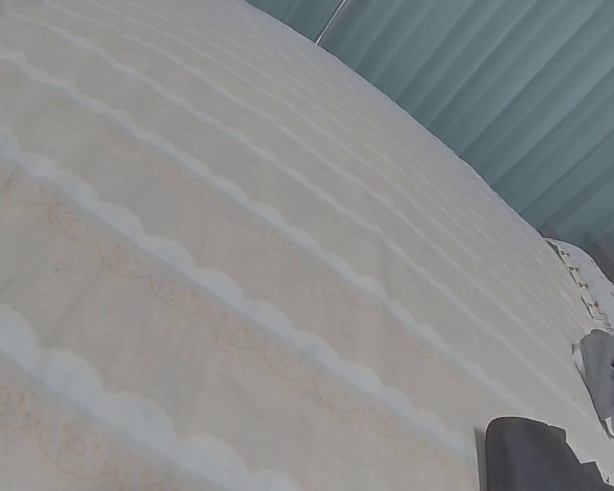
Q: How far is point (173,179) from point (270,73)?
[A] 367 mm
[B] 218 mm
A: A
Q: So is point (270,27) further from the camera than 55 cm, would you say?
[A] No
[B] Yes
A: B
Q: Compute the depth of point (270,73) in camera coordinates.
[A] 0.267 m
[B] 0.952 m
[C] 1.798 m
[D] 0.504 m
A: D
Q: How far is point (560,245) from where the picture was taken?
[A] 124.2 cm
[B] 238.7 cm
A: A
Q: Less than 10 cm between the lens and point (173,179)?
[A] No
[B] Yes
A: A
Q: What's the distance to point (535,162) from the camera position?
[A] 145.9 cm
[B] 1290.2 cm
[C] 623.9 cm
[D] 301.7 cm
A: A
